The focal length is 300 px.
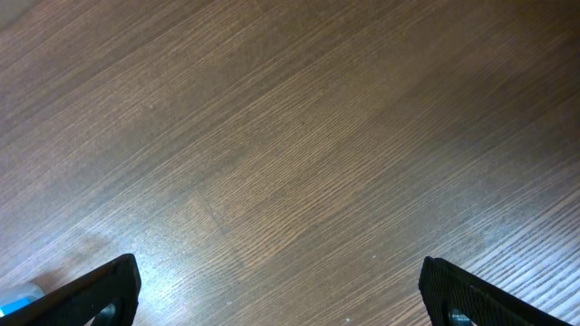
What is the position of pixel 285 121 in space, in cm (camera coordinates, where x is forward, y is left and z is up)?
(30.7, 0.2, 4.2)

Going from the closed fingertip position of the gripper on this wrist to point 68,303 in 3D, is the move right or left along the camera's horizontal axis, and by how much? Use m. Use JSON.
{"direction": "left", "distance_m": 0.048}

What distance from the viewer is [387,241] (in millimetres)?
291

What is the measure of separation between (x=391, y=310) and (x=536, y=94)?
25.9cm

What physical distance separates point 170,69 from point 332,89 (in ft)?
0.579

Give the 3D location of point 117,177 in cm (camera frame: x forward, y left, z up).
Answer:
(31.5, 18.3, -1.7)

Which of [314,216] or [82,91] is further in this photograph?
[82,91]

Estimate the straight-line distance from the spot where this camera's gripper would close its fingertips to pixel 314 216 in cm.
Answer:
20.6

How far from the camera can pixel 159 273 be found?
304mm

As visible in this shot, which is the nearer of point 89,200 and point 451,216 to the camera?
point 451,216

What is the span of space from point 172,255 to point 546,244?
14.56 inches

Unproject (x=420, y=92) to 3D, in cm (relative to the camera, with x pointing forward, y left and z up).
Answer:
(30.0, -13.6, 7.1)

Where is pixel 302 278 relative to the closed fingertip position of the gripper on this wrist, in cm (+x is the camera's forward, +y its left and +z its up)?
(19.9, -1.5, -8.2)

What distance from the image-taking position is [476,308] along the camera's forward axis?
70 mm

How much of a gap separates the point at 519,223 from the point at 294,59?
10.95 inches

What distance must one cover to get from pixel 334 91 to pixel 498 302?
10.37 inches

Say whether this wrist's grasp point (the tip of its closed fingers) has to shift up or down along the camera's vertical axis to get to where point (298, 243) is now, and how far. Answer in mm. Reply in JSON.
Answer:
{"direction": "down", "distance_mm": 47}

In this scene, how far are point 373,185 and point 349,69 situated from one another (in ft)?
0.403

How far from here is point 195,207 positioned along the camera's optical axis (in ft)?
1.007

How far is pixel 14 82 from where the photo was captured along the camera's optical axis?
33.2 centimetres

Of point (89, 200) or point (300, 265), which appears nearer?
point (300, 265)

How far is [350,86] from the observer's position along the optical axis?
305 mm

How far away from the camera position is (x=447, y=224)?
11.34 inches

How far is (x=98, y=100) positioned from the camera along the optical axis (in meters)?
0.323

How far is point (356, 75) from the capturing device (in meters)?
0.305
